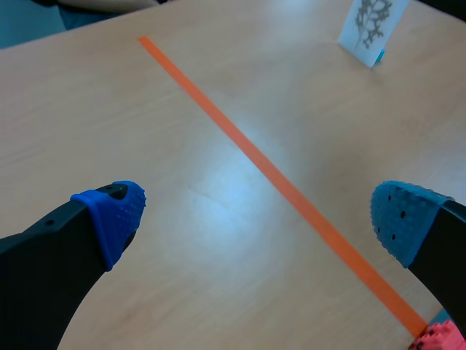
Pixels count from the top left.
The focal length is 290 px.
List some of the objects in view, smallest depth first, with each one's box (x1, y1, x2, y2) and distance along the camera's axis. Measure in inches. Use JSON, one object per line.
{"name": "orange tape strip", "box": [138, 36, 427, 338], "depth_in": 11.0}
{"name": "white card with plant", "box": [339, 0, 409, 67], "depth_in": 18.4}

